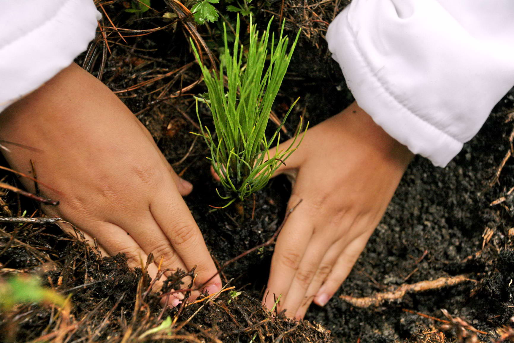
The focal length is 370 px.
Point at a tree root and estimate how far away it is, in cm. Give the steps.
Position in the image: (404, 290)
Endpoints: (346, 302), (475, 280)
Span in pixels = √((475 − 346)² + (302 − 280)²) = 131 px
Actual span ≈ 8.5 cm
Depth = focal length × actual span ÷ span in pixels = 370 × 8.5 ÷ 131 = 24.0 cm
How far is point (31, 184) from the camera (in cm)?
18.9
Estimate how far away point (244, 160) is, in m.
0.180
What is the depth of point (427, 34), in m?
0.191
